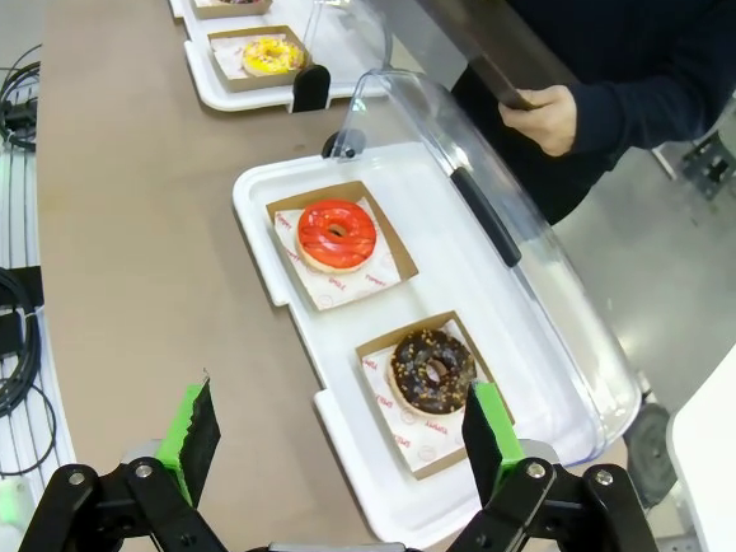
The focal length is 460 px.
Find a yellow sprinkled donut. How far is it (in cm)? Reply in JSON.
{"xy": [271, 55], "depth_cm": 66.2}
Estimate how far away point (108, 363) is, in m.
0.419
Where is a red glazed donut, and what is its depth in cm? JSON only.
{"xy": [336, 230], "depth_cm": 51.2}
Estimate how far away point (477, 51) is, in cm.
50.3
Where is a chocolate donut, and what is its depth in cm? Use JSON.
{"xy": [432, 369], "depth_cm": 45.3}
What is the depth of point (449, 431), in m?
0.444
